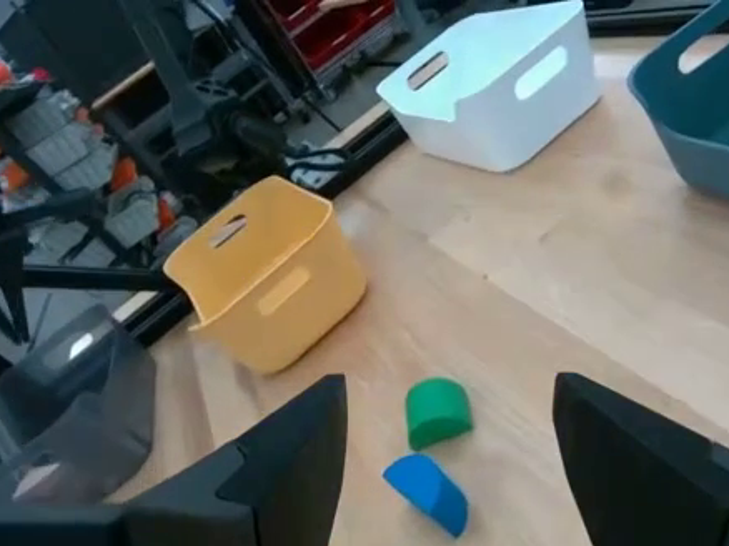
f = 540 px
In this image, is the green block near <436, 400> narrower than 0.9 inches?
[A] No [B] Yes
A
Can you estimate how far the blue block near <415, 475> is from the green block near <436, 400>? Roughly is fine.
2 inches
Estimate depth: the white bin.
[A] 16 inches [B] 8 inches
A
